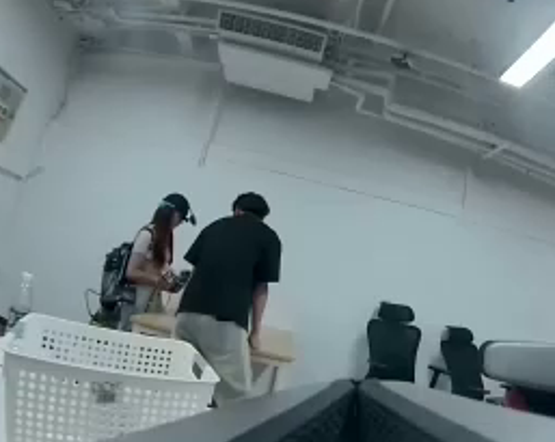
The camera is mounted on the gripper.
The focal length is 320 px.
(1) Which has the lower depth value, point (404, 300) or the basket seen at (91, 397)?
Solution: I'd say the basket seen at (91, 397).
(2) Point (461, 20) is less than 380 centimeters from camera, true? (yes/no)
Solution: Yes.
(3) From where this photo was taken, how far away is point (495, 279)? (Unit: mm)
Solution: Its depth is about 2709 millimeters.
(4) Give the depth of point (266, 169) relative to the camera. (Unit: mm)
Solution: Roughly 3025 millimeters.
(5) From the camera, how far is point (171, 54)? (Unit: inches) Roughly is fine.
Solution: Looks like 124 inches.
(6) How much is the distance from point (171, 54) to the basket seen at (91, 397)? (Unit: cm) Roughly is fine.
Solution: I get 344 centimeters.
